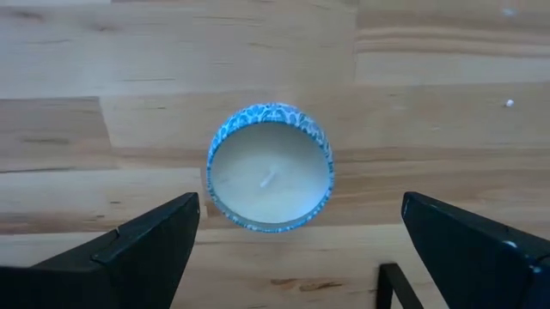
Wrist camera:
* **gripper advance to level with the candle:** 3.2cm
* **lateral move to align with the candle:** 1.6cm to the left
